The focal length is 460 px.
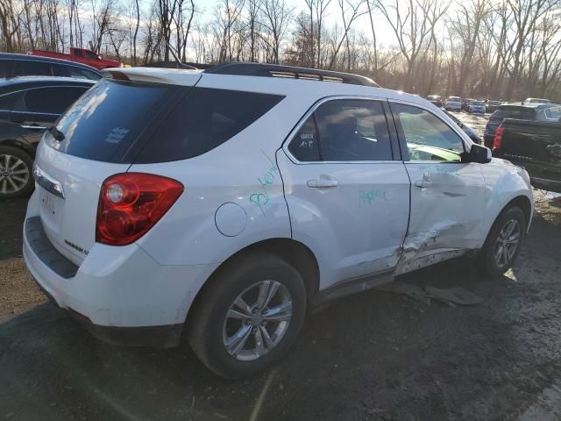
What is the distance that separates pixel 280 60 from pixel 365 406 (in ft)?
167

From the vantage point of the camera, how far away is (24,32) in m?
45.0

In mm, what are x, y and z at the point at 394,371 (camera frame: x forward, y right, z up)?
(2982, 740, -1048)

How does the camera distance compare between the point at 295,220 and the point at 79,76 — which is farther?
the point at 79,76

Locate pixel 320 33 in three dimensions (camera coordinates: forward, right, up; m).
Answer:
(47.88, 4.17, 18.47)

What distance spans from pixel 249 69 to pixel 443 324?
2455mm

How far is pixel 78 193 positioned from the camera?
2352 mm

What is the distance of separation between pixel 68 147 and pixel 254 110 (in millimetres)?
1089

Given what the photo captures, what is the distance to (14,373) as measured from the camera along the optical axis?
8.82 feet

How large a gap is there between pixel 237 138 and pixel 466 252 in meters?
2.66

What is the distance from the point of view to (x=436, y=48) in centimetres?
6675

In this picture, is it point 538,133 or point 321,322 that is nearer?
point 321,322

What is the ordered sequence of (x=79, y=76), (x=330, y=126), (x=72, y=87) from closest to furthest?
(x=330, y=126), (x=72, y=87), (x=79, y=76)

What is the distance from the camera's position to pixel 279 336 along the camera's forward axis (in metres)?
2.87

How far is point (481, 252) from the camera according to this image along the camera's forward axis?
438cm

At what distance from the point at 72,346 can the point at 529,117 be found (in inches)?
582

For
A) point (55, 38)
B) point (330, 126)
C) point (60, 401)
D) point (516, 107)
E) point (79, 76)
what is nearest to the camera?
point (60, 401)

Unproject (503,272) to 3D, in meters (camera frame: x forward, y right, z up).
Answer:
(4.64, 2.26, -0.63)

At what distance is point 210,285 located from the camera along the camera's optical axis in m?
2.44

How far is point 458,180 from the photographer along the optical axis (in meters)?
3.80

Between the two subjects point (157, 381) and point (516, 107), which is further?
point (516, 107)

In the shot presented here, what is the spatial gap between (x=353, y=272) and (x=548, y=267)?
3.09 m

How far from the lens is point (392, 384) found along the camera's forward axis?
2848mm
